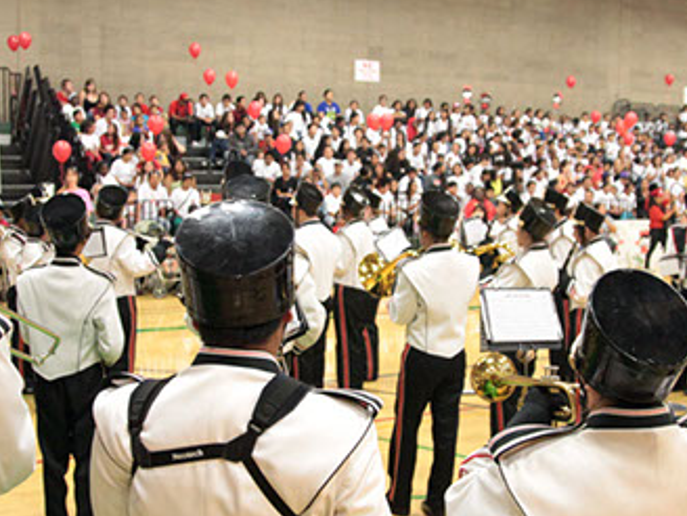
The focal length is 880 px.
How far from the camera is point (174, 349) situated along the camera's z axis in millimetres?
9973

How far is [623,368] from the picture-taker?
1877mm

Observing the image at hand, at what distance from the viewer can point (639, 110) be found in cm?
2738

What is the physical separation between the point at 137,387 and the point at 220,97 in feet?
64.0

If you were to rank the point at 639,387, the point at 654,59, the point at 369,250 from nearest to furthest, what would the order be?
1. the point at 639,387
2. the point at 369,250
3. the point at 654,59

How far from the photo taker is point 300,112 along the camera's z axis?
63.9ft

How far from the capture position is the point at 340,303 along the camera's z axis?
805 centimetres

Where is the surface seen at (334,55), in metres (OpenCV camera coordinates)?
(-0.23, -5.13, 22.34)

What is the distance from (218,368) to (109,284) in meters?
3.00

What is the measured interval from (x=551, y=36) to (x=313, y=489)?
25743mm

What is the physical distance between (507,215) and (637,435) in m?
8.28

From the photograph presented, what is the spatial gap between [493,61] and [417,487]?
66.9 feet

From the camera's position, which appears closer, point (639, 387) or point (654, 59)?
point (639, 387)

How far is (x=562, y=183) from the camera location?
57.6 ft

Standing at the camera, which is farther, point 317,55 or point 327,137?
point 317,55

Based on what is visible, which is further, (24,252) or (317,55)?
(317,55)

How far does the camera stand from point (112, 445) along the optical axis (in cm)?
192

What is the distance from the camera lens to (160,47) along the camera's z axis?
66.5 ft

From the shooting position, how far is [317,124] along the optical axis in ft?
63.7

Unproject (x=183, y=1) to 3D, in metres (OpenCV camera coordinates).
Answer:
(-3.69, -5.93, 20.42)

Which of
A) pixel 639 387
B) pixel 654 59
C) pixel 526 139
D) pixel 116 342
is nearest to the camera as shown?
pixel 639 387

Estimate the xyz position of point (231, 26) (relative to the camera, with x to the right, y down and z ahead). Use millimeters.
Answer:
(-2653, -5512, 21016)

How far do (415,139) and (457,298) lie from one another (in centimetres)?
1538
